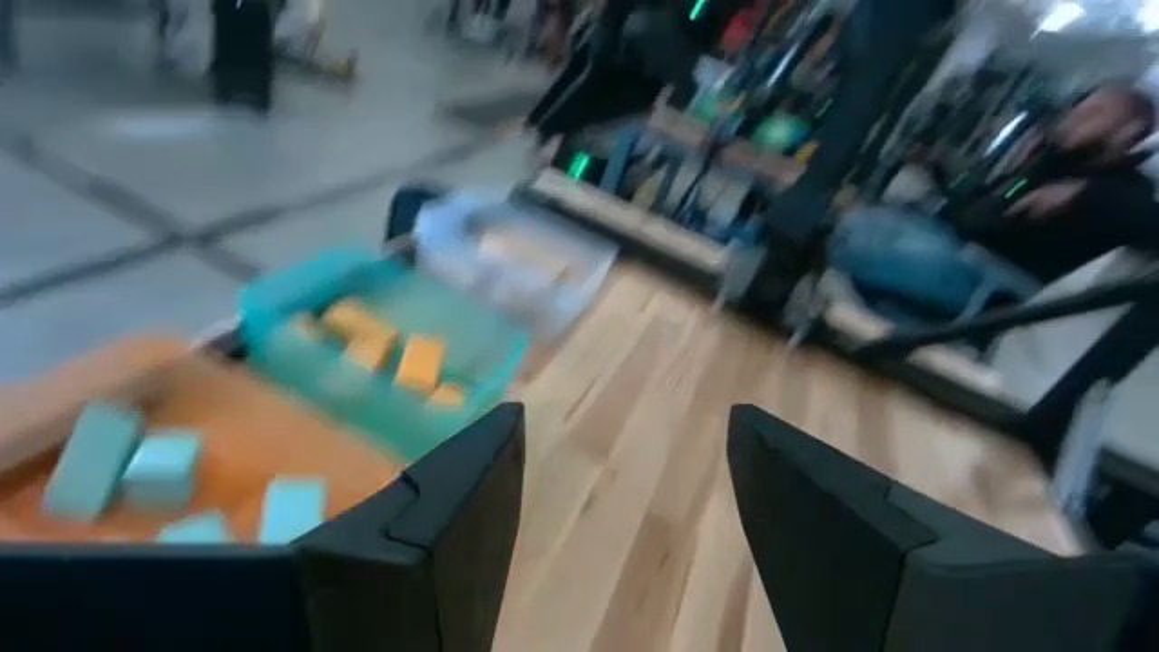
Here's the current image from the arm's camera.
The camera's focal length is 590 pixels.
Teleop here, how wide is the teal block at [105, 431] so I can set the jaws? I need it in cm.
3.2 cm
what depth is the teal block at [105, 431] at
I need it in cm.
31.8 cm
